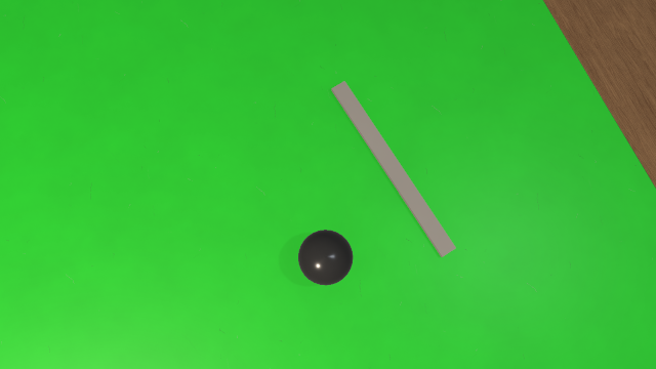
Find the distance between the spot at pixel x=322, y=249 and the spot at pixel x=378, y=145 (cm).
About 14.4cm
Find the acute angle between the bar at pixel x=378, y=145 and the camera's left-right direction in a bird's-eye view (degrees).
About 58°
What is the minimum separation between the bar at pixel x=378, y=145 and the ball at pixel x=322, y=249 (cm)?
About 8.2cm
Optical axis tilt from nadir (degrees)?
About 10°
